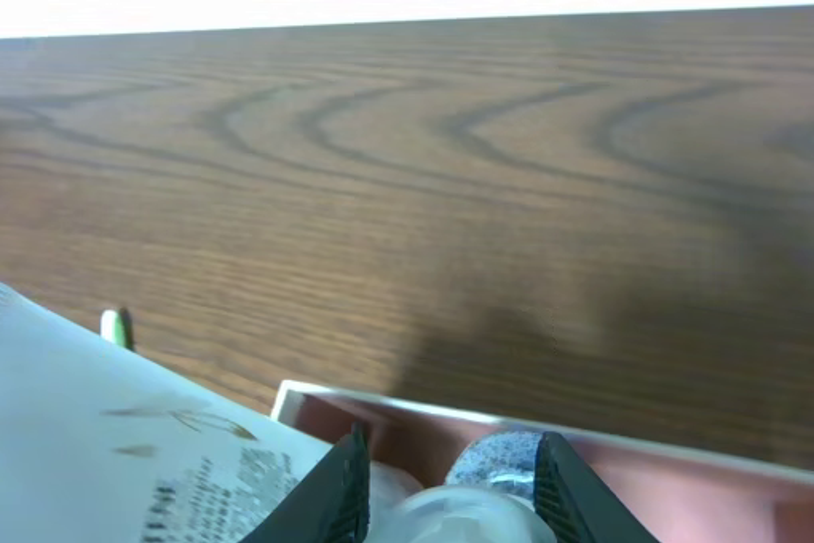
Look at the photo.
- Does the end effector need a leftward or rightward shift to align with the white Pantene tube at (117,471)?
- left
